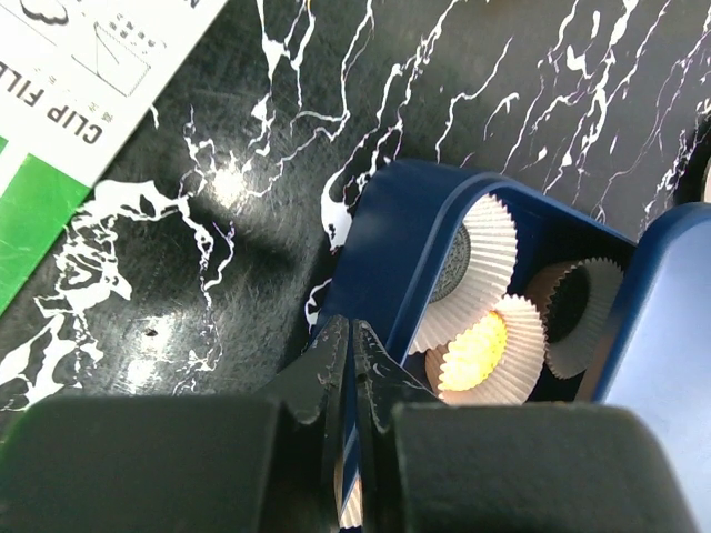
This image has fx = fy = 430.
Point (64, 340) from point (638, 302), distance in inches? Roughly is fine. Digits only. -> 9
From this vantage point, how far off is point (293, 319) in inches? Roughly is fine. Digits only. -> 7
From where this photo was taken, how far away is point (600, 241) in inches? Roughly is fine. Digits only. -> 9
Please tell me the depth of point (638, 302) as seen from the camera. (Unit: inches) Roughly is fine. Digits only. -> 7
